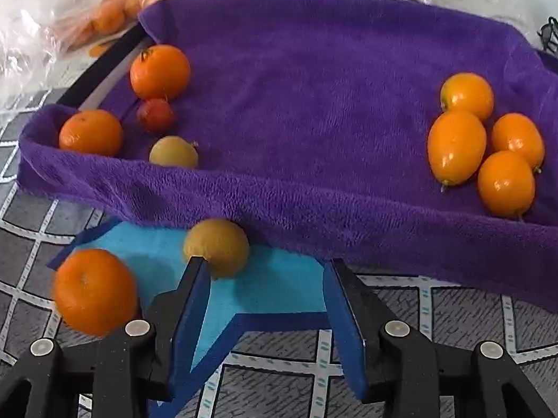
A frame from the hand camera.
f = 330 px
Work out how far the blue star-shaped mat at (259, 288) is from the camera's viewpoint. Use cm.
13.5 cm
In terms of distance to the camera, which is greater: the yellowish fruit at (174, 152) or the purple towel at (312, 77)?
The purple towel
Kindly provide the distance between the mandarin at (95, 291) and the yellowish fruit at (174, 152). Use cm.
7.7 cm
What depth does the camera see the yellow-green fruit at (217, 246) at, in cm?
12.7 cm
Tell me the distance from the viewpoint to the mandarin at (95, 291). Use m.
0.116 m
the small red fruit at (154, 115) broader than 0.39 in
Yes
